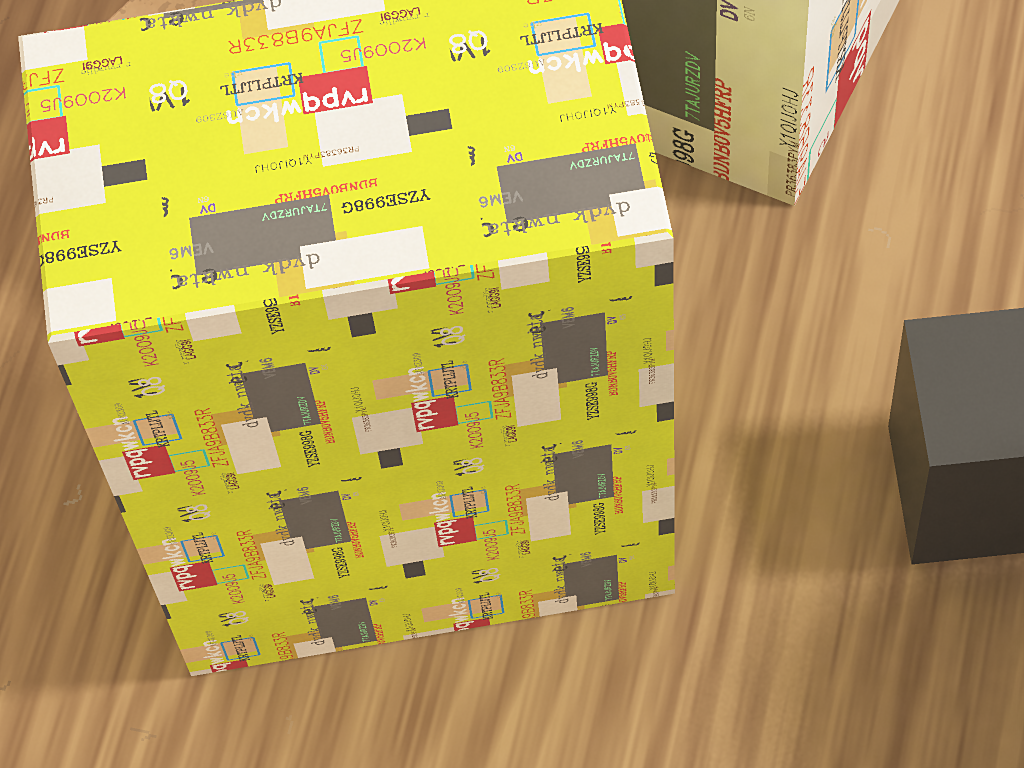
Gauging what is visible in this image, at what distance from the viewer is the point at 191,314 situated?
1.453ft

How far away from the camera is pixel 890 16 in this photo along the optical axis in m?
0.636

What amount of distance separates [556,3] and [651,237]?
4.8cm

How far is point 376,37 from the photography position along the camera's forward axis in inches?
18.29

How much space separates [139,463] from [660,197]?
105mm

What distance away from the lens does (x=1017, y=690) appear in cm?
56.2

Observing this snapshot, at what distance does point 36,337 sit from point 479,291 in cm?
18.9

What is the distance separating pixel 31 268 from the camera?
0.620 metres

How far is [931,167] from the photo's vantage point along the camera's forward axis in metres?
0.619

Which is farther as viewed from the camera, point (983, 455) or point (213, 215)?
point (983, 455)

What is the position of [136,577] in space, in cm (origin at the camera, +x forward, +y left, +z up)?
(58.4, 7.9, -4.0)

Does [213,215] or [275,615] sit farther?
[275,615]

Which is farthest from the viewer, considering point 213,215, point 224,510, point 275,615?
point 275,615

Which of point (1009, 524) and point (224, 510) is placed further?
point (1009, 524)

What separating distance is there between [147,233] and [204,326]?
18 mm

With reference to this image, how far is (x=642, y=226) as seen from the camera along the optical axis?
1.461 feet

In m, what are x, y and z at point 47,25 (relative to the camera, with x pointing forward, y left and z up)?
(0.649, 0.108, 0.083)

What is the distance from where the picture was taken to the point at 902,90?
2.062 feet

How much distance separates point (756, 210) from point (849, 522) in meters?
0.077

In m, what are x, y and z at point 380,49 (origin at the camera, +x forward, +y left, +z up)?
(0.463, 0.022, 0.055)

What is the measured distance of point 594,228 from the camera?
44.6 centimetres

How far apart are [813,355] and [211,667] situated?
0.144 m

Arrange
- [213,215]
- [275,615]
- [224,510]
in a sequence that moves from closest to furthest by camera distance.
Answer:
[213,215]
[224,510]
[275,615]
